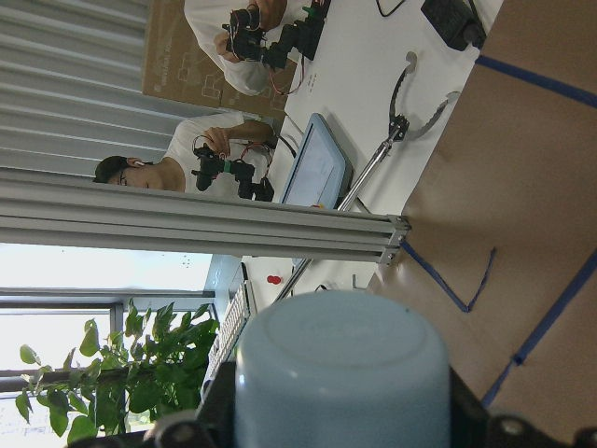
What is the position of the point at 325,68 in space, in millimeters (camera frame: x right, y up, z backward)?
(57, 358, -998)

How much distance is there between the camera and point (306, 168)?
97.7cm

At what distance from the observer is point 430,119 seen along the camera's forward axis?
0.659 metres

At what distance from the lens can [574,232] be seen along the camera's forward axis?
0.389m

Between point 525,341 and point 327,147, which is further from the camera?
point 327,147

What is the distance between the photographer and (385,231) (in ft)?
1.860

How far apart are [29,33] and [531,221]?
3.216m

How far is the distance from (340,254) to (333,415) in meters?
0.466

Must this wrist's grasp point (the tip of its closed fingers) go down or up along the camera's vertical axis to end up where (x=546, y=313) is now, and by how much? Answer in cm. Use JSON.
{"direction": "down", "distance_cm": 2.6}

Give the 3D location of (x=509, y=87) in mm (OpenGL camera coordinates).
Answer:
(223, 145, -461)

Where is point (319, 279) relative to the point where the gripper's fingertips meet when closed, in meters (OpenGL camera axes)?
(0.030, -0.063, -0.783)

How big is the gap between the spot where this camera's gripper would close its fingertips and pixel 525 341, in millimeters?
340

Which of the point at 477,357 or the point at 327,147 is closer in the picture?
the point at 477,357

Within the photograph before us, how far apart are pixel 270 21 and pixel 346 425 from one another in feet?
3.854

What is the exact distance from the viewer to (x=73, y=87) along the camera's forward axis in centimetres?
293.8

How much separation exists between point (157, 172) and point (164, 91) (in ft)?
4.823

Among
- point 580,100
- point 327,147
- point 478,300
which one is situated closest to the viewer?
point 580,100

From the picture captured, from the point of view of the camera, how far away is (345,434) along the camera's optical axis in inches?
3.80

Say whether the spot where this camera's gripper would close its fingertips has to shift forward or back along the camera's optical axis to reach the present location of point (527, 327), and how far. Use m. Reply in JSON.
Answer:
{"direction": "forward", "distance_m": 0.262}

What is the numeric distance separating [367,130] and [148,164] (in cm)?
89.0

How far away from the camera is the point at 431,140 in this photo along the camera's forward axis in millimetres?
667

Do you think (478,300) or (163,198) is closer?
(163,198)

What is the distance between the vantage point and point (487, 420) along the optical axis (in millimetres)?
111

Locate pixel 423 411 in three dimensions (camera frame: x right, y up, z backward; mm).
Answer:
(29, -45, -103)

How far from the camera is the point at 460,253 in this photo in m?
0.504

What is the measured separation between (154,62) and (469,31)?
94.89 inches

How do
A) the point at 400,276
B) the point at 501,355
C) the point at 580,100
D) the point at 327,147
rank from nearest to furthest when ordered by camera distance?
1. the point at 580,100
2. the point at 501,355
3. the point at 400,276
4. the point at 327,147
